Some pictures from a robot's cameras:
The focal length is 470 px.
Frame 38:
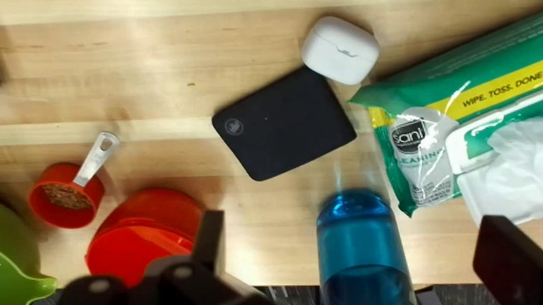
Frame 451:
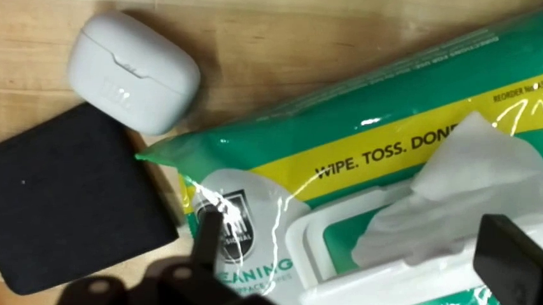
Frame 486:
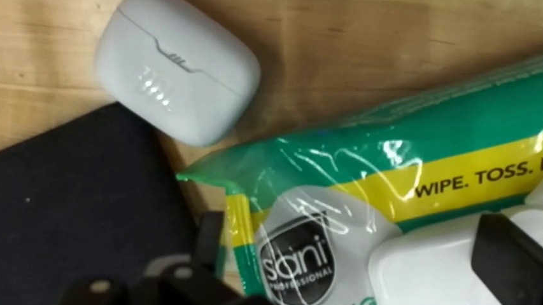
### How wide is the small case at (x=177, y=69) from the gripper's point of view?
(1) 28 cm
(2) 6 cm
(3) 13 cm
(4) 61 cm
2

